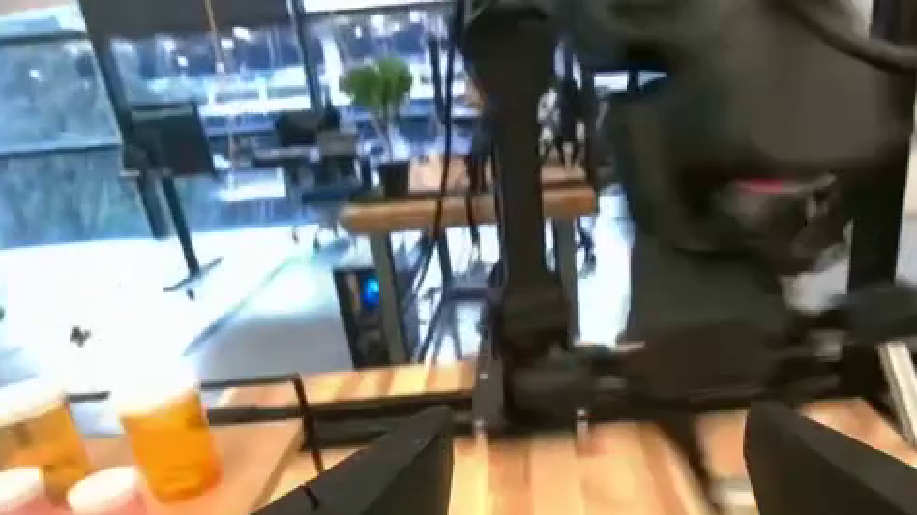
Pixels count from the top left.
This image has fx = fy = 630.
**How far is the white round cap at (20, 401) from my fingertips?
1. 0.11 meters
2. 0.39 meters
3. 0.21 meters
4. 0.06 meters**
2. 0.39 meters

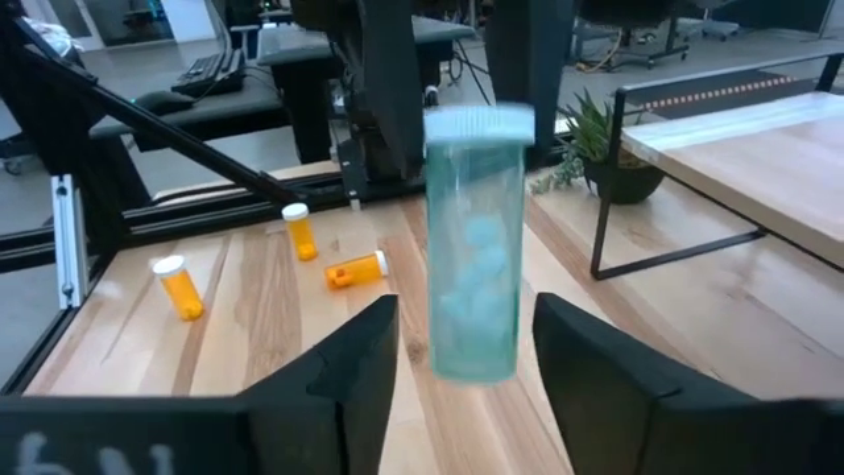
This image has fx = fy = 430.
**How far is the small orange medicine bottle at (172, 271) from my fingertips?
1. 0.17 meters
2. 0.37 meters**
2. 0.37 meters

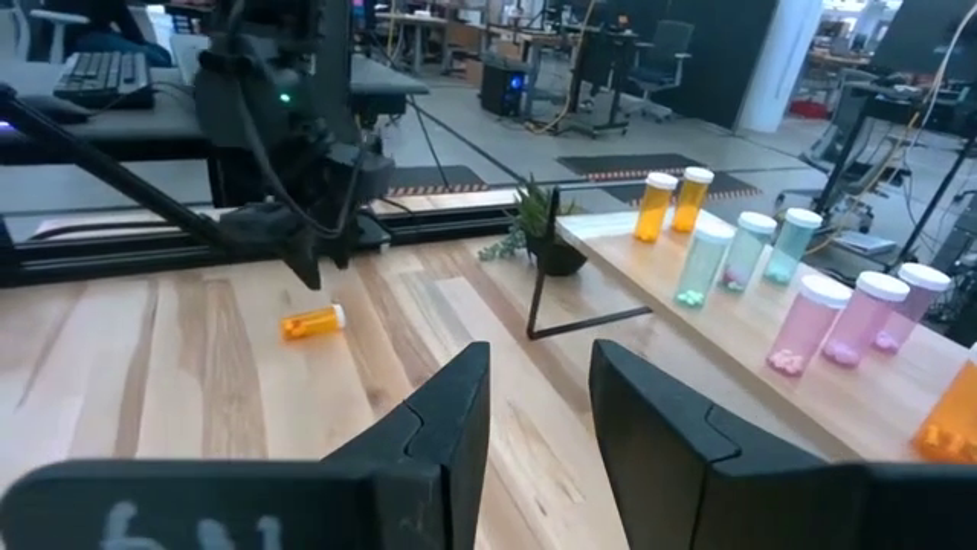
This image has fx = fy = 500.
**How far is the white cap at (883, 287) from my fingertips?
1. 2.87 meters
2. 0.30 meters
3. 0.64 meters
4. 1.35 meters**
2. 0.30 meters

